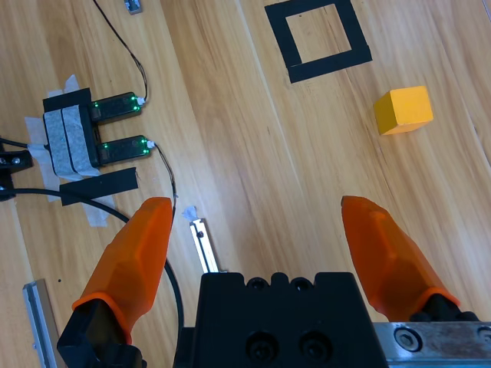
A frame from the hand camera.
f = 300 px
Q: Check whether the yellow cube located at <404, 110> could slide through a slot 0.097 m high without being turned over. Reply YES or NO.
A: YES
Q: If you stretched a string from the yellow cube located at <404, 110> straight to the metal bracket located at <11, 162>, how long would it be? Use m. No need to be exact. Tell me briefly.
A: Estimated: 0.43 m.
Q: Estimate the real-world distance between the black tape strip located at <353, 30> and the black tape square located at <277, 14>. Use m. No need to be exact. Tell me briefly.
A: Looks like 0.09 m.
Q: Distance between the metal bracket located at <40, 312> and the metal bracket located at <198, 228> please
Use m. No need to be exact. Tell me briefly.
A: About 0.19 m apart.
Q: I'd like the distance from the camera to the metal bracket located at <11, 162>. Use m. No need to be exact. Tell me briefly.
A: Close to 0.33 m.
